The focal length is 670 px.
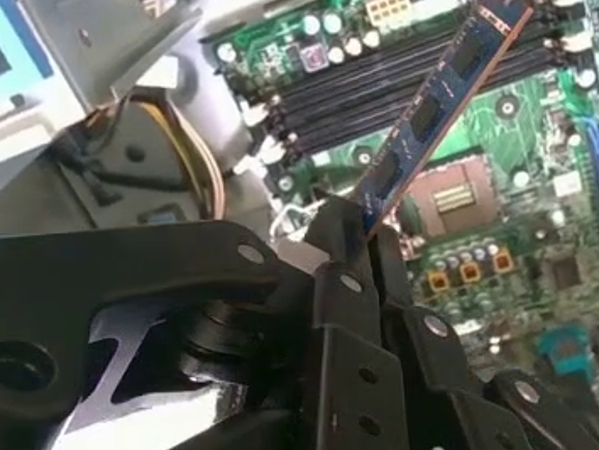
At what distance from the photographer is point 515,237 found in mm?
362

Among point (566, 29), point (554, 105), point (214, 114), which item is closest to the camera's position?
point (566, 29)

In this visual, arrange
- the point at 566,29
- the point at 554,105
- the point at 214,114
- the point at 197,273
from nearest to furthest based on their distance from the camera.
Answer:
the point at 197,273 → the point at 566,29 → the point at 554,105 → the point at 214,114

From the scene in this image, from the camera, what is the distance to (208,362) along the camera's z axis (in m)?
0.107

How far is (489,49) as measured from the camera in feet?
0.447

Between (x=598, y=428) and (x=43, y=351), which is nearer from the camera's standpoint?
(x=43, y=351)

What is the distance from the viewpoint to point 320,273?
11.7cm

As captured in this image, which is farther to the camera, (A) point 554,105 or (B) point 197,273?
(A) point 554,105

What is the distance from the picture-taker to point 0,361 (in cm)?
7.0

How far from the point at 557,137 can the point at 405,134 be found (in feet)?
0.698

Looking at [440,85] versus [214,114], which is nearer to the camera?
[440,85]

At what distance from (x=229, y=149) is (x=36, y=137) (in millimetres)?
172

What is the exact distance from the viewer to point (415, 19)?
30.8 cm

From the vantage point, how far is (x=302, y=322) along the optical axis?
0.108 m

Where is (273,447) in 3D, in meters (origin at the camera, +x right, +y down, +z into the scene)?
(-0.003, 0.027, 0.079)

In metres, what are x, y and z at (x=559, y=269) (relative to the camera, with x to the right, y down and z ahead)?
(0.146, 0.025, 0.369)

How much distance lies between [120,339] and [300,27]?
0.826ft

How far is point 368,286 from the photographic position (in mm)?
122

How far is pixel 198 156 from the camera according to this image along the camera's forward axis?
35.3 centimetres

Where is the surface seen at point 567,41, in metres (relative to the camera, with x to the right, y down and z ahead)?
(0.120, -0.082, 0.297)

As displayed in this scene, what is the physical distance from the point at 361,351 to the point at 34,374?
1.73 inches

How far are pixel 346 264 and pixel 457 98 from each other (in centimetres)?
4.5

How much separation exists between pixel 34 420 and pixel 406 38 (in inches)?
11.04
